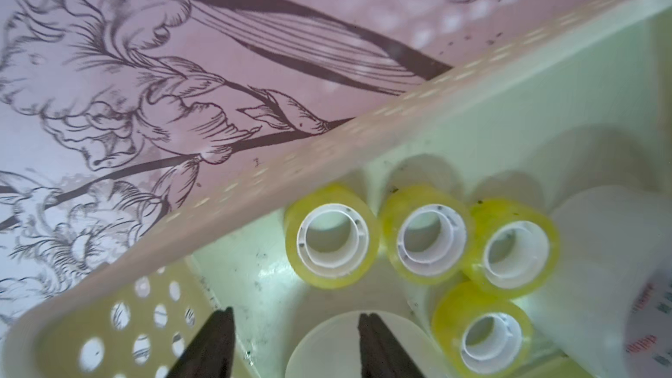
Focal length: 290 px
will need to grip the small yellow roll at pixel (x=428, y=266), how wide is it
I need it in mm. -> about 44 millimeters
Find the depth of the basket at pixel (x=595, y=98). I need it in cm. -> about 15.5 centimeters
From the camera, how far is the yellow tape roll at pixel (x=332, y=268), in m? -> about 0.148 meters
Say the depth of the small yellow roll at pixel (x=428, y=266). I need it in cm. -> about 15.3 centimeters
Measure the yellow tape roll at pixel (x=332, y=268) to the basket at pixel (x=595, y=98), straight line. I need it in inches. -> about 6.4 inches
